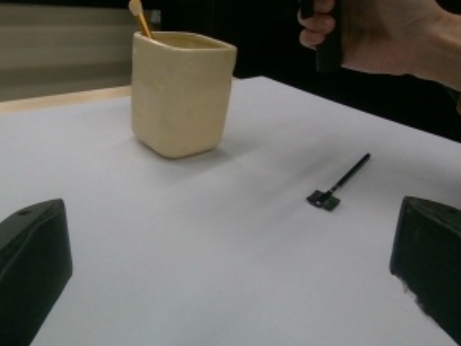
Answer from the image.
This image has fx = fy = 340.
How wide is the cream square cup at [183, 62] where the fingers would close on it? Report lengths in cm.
roughly 9.7 cm

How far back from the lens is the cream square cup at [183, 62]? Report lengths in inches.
roughly 11.6 in

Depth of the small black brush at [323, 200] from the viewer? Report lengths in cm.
roughly 31.8 cm

